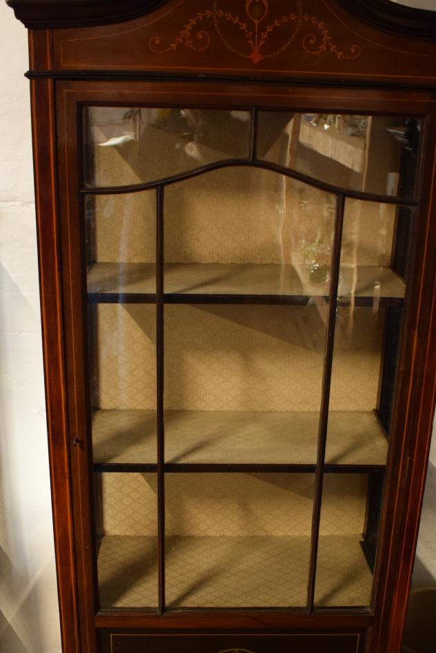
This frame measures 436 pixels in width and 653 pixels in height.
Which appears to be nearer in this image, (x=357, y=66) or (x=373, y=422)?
(x=357, y=66)

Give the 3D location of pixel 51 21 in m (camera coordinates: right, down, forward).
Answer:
(-0.26, -0.48, 1.27)

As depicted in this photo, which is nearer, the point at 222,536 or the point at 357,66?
the point at 357,66

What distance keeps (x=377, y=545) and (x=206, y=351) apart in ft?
1.74

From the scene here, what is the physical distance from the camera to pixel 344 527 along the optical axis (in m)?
1.59

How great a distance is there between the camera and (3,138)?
1.75 meters

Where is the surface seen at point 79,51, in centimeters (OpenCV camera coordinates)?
(-22, -44, 129)

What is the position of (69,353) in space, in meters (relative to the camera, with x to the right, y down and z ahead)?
(-0.27, 0.05, 1.40)

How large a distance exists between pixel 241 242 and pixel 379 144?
31cm

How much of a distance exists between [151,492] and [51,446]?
24cm

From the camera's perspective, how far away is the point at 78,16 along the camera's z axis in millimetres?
1262

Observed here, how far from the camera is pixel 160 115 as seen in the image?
1.35m

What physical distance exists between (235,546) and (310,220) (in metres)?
0.75

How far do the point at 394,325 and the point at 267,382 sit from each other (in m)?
0.28

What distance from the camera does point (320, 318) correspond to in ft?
4.79

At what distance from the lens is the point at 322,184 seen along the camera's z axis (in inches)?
53.8

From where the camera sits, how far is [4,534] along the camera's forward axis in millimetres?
2008

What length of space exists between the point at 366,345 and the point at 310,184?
33 cm

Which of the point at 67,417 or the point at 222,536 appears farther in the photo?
the point at 222,536

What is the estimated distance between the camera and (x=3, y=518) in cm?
200

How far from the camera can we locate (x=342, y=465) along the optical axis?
1.49m
